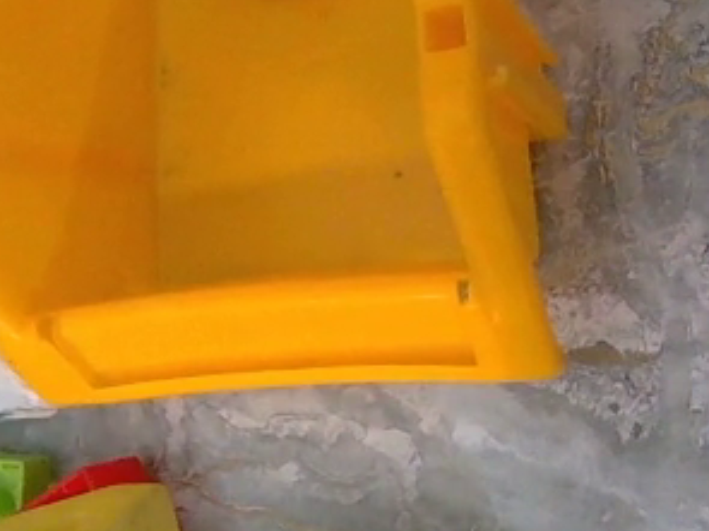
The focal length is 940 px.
Work out how far point (356, 243) is from the camera's viewpoint. Answer: 0.228 meters
Work out how far point (513, 263) is from the camera's viewpoint. Answer: 0.161 meters
What distance separates the orange-yellow bin at (460, 73) from the camera? Answer: 0.140 meters
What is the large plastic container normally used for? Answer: Storing or sorting small items
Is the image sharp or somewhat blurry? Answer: It is somewhat blurry, with soft detail.
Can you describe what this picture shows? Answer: An orange-yellow plastic bin sits on a grey marbled surface, with some green, red and yellow objects partly visible in the bottom left corner.
